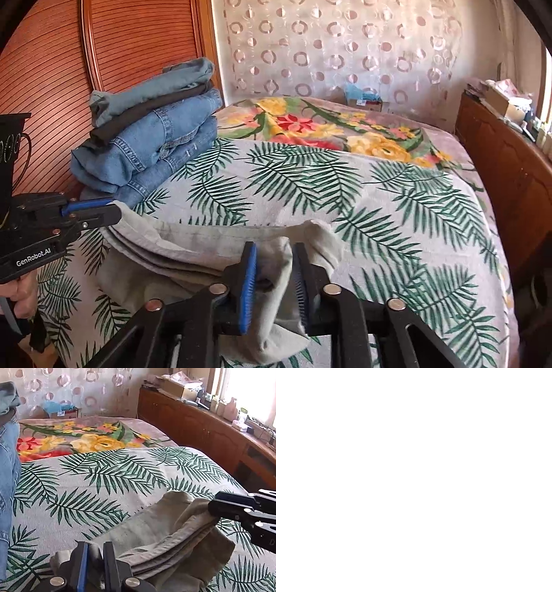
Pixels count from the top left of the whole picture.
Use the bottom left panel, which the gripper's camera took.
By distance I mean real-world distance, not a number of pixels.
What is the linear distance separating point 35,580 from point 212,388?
2.224 m

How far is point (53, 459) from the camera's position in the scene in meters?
0.333

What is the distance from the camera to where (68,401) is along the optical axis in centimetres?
182.6

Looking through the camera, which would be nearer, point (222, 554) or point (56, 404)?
point (222, 554)

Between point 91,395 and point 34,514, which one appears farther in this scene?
point 91,395

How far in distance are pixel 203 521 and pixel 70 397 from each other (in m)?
2.083

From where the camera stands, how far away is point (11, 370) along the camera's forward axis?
128.5 centimetres

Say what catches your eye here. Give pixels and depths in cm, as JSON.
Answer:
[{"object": "folded grey-beige pants", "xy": [147, 532], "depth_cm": 22.7}, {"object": "wooden cabinet", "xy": [202, 431], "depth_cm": 156.9}, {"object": "palm-leaf bedspread", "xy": [101, 489], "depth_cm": 28.6}]

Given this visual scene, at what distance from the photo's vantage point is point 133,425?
1424 millimetres

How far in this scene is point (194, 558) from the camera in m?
0.191

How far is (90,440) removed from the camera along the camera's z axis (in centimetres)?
105.2

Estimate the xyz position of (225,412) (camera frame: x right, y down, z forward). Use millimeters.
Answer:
(908, -688, 1569)

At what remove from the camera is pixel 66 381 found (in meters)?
1.693

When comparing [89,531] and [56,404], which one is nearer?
[89,531]

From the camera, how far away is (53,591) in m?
0.057

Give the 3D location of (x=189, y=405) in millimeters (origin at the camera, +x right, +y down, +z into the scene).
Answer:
(538, -735, 1632)

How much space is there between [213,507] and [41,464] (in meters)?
0.304

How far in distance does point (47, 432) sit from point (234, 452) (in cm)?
142.1
